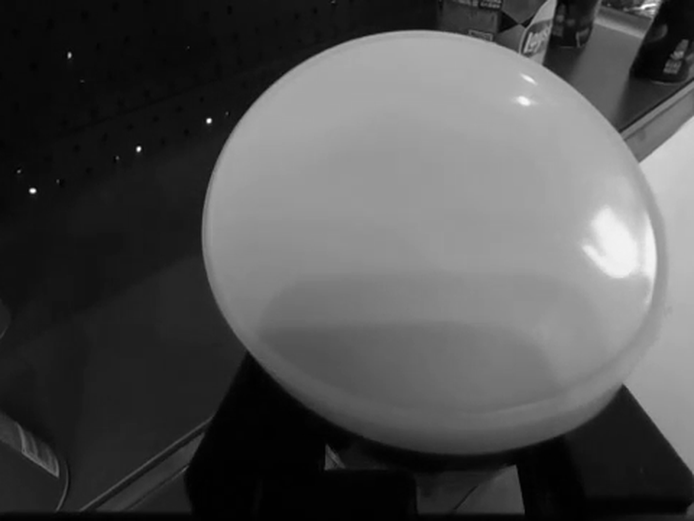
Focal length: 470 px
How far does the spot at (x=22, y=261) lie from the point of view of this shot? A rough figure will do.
386 mm
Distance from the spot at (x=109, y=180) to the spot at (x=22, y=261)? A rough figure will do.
111 mm
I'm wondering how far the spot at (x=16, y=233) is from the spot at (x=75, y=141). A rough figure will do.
94 mm
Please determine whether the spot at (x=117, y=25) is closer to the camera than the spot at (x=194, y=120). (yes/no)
yes
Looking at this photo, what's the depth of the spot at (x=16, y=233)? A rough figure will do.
413 mm
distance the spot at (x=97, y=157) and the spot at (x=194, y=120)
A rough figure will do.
99 mm
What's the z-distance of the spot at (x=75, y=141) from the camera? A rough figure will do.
433 mm
